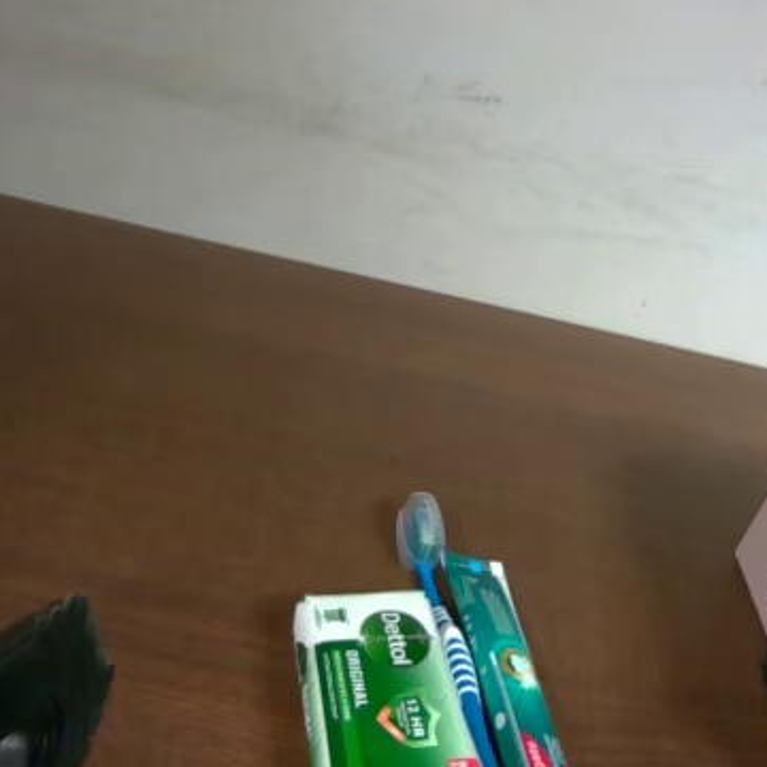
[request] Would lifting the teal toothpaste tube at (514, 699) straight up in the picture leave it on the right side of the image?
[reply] Yes
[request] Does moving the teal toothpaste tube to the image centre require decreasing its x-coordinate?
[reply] Yes
